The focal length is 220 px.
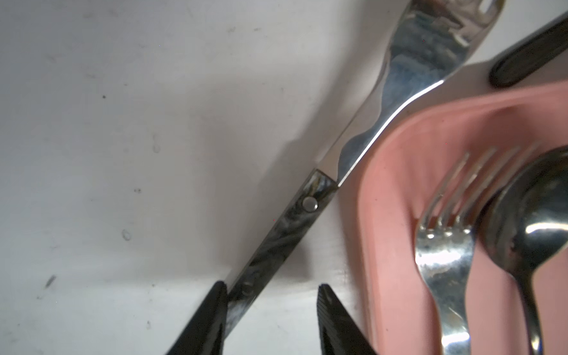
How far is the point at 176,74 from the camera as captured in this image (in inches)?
3.49

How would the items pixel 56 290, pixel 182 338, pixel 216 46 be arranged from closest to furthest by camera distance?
pixel 182 338 → pixel 216 46 → pixel 56 290

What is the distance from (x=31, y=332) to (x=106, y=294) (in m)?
0.053

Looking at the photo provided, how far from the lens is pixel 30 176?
99mm

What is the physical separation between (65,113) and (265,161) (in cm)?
9.4

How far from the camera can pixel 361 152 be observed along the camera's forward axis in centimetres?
8.2

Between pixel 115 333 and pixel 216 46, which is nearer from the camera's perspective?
pixel 216 46

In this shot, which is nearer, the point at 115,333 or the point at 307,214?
the point at 307,214

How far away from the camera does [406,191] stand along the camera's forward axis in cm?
9.4

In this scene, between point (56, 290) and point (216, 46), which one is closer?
point (216, 46)

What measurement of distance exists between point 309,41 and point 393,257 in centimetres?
9.4

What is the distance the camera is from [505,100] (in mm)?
79

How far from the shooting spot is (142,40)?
0.283 feet

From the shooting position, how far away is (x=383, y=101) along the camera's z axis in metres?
0.077

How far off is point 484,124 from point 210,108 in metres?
0.108

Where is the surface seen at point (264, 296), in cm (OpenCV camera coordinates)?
(-1.0, 5.5, 10.9)

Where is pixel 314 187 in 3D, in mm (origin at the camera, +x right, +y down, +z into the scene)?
(12, 4, 85)

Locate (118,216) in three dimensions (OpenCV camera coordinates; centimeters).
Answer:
(-8.1, 1.8, 10.2)

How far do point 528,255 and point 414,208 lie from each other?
4.3 cm

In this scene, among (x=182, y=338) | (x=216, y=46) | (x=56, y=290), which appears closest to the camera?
(x=182, y=338)

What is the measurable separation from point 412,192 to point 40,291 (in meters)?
0.192

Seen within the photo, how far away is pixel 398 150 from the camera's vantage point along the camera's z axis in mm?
88

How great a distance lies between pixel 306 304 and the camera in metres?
0.110
